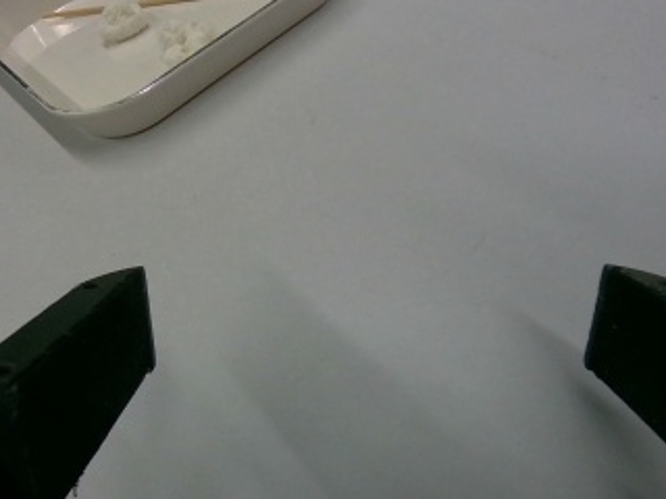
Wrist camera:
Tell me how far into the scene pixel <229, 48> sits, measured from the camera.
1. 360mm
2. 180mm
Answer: 2
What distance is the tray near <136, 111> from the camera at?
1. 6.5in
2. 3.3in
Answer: 1
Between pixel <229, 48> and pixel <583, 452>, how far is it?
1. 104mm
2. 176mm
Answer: 2
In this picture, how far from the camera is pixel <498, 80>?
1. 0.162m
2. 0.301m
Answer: 1
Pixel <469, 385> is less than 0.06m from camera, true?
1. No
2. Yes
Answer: 1
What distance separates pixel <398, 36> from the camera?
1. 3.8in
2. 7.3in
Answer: 2
